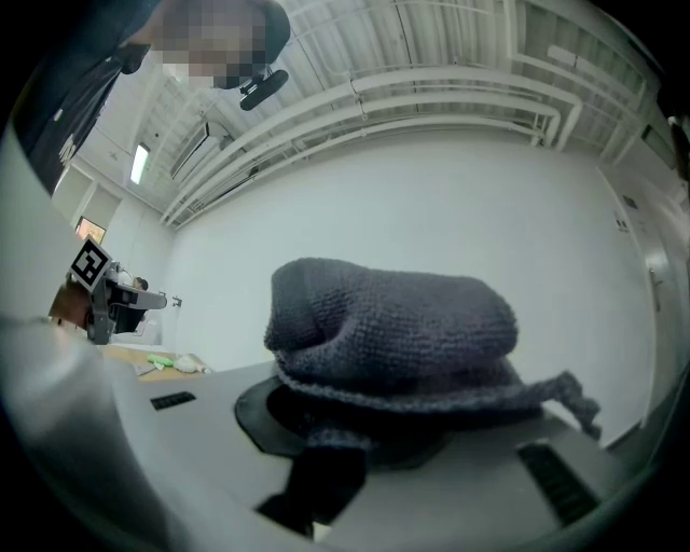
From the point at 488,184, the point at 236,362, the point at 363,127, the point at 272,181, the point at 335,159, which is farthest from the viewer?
the point at 272,181

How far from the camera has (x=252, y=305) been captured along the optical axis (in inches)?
37.93

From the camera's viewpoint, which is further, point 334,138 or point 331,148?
point 331,148

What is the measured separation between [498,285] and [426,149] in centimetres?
101.6

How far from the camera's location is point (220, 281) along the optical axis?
3.927 ft

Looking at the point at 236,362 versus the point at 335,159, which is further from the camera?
the point at 335,159

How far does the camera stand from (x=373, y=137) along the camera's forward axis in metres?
1.149

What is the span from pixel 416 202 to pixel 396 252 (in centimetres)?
33.2

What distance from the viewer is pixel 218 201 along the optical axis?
1707 millimetres

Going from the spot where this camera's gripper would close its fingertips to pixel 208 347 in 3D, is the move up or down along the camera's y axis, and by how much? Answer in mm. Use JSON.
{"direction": "down", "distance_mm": 567}

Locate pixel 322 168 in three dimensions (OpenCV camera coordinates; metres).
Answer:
(-0.226, -0.856, 1.231)

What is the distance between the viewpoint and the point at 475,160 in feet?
2.585

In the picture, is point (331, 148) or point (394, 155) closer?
point (394, 155)

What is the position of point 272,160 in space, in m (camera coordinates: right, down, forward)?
(-0.877, -1.252, 1.537)

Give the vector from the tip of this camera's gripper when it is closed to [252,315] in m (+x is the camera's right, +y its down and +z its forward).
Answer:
(-0.613, 0.232, 0.829)

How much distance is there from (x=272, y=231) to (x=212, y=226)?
1247 mm

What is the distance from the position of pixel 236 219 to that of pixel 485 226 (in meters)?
2.033

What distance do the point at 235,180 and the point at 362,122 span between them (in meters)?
1.576

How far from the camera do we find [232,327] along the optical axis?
3.177ft

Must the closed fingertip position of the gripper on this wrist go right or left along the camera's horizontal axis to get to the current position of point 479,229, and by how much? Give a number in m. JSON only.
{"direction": "right", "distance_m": 0.632}

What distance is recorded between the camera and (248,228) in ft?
4.295

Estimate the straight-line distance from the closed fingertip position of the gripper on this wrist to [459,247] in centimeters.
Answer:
77.1

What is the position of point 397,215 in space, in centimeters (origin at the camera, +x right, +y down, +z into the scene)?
(25.5, -30.0, 83.6)

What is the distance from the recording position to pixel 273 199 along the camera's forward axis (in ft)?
4.339

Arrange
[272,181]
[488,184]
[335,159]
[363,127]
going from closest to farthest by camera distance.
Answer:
[488,184], [363,127], [335,159], [272,181]

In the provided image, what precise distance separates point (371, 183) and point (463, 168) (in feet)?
1.965

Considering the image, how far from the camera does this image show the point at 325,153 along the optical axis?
1.310 metres
